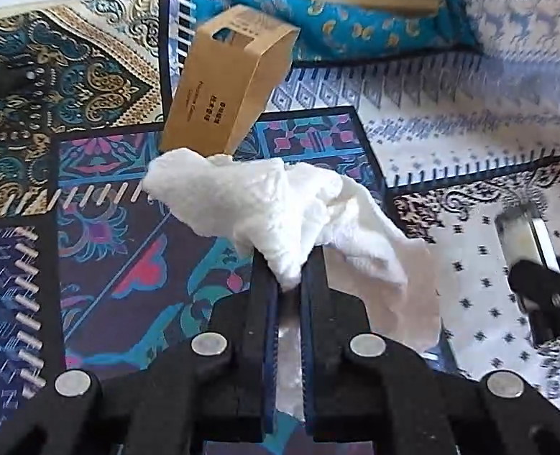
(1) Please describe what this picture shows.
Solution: A black gripper holds a soft white cloth above a colourful patterned fabric surface, with a brown cardboard box lying behind it.
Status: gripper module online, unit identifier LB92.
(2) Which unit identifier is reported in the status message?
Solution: The reported unit identifier is LB92.
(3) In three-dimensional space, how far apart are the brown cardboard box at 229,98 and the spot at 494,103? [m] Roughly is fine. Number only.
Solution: 0.19
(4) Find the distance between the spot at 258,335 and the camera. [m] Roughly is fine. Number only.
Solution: 0.09
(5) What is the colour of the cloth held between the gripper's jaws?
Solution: White
